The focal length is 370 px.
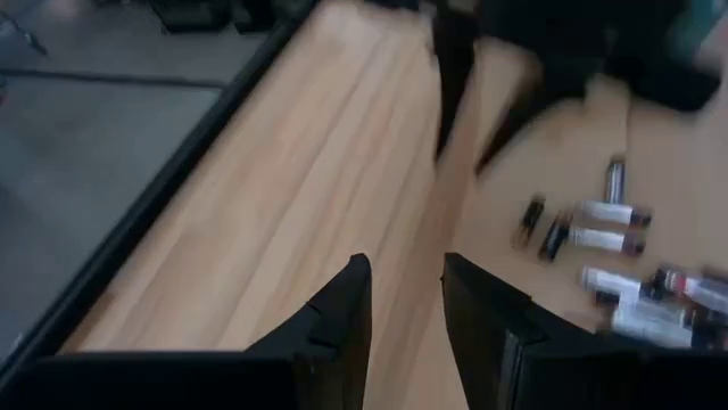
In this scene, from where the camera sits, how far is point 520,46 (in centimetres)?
19.5

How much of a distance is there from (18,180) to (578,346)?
2.71 meters

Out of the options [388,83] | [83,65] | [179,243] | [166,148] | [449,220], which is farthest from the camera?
[83,65]

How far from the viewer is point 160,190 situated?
1.170ft

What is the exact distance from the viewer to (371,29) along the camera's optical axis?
46.8 cm

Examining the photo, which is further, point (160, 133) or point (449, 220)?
point (160, 133)

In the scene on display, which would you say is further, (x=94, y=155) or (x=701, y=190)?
(x=94, y=155)

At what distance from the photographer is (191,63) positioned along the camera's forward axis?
2297 millimetres

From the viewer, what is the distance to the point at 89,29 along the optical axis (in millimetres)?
3029

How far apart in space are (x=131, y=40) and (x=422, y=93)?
315.9 cm

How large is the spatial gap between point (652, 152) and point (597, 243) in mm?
97

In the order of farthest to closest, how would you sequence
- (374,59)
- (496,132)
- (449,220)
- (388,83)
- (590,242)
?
(374,59) > (388,83) > (449,220) > (590,242) > (496,132)

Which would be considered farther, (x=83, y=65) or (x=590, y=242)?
(x=83, y=65)

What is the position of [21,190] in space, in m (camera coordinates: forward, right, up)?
(1.909, -1.809, 0.092)

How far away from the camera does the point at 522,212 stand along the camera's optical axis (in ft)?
0.89

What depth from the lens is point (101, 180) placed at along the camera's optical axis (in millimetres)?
1806

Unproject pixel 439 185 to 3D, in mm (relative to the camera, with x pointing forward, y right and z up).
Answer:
(302, 60, 19)

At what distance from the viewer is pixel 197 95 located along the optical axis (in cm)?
206.6

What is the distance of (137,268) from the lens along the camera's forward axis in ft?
1.06

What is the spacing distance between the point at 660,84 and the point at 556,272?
122 millimetres

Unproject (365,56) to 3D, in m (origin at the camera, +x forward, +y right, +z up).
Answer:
(0.434, -0.001, 0.179)

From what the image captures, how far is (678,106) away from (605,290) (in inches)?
4.27

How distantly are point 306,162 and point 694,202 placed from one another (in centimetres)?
30.1
